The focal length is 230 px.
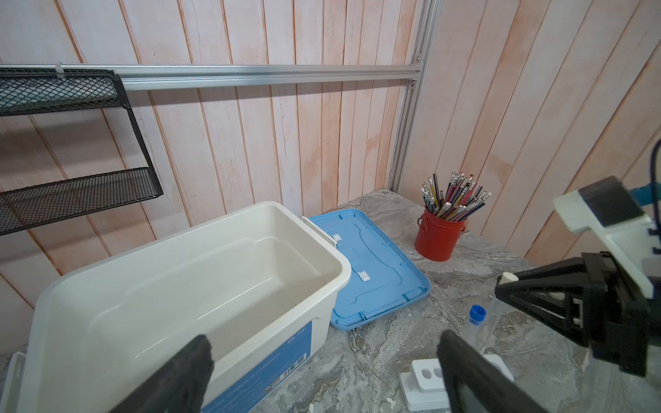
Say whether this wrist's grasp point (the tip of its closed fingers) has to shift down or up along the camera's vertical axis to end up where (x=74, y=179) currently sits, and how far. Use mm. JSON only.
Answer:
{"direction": "up", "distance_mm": 96}

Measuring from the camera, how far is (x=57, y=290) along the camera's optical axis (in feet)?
0.917

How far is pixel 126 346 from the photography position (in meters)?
0.357

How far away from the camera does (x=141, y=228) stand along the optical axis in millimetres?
442

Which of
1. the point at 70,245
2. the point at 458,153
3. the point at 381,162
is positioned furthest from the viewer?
the point at 381,162

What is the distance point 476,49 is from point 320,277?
0.686 metres

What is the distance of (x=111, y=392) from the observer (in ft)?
0.944

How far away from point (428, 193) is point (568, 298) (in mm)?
331

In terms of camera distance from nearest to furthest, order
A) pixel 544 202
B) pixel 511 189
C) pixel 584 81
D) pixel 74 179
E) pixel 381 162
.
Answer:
pixel 74 179 < pixel 584 81 < pixel 544 202 < pixel 511 189 < pixel 381 162

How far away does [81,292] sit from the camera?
0.987 feet

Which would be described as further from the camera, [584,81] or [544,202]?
[544,202]

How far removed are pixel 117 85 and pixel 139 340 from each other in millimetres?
353

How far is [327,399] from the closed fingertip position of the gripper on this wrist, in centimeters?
32.5

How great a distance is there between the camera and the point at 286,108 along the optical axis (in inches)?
21.01

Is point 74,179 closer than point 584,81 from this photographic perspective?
Yes

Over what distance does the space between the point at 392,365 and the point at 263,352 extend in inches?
9.28

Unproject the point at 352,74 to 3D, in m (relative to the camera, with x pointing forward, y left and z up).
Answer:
(0.551, -0.067, 0.307)

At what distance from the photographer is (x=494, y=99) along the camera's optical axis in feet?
2.003

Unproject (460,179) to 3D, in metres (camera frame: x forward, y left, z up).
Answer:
(0.521, -0.309, 0.070)

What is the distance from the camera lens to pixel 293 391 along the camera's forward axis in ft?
1.152

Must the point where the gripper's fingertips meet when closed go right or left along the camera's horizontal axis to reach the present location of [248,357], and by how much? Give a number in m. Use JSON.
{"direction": "left", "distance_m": 0.073}

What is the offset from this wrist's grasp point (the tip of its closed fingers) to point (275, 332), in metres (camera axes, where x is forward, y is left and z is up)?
(0.150, 0.050, -0.067)

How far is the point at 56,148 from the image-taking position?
335mm

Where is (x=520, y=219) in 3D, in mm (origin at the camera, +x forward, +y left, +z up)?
(646, -550, -16)

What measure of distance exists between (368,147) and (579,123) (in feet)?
1.602

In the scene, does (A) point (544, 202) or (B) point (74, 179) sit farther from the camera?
(A) point (544, 202)

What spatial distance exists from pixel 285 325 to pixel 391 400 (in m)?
0.227
